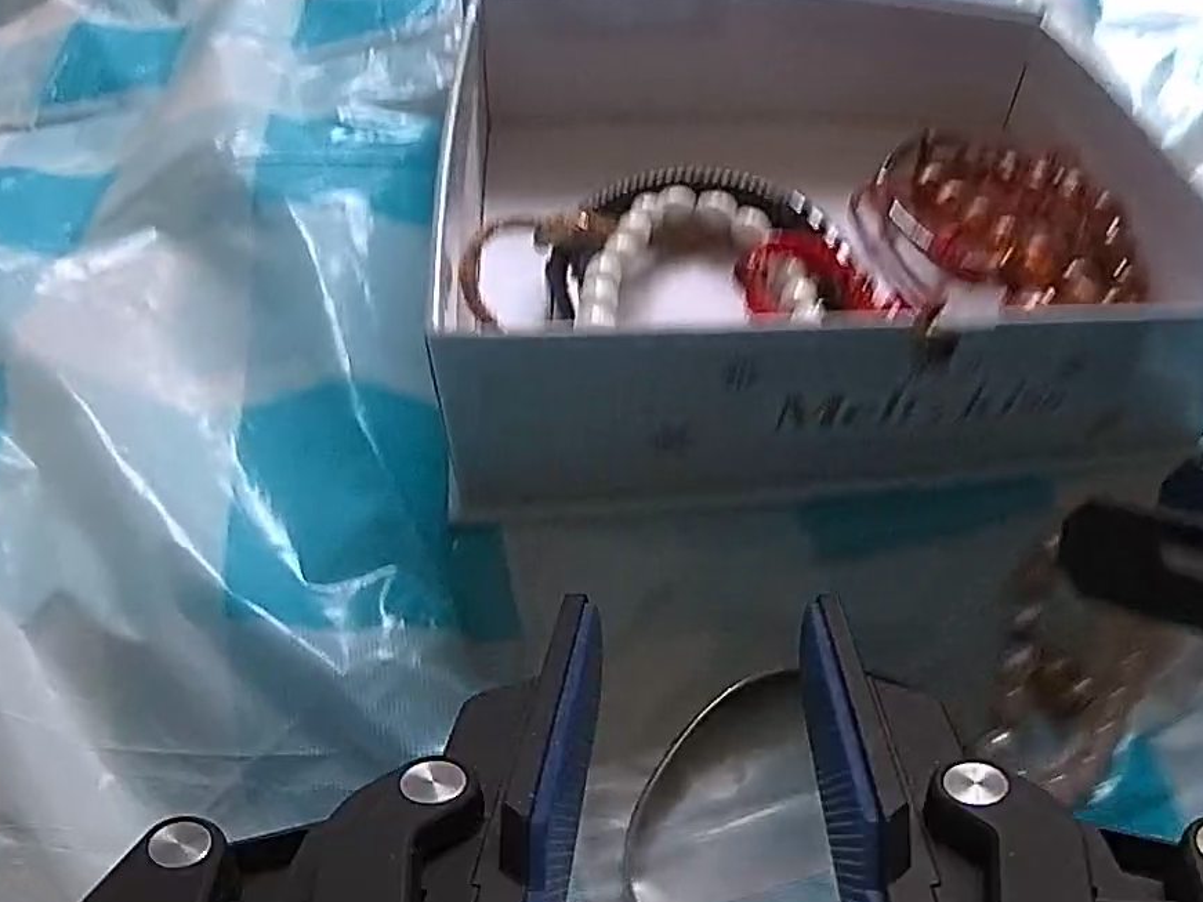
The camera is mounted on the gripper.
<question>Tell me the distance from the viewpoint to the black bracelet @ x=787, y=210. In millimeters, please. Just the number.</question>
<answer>207</answer>
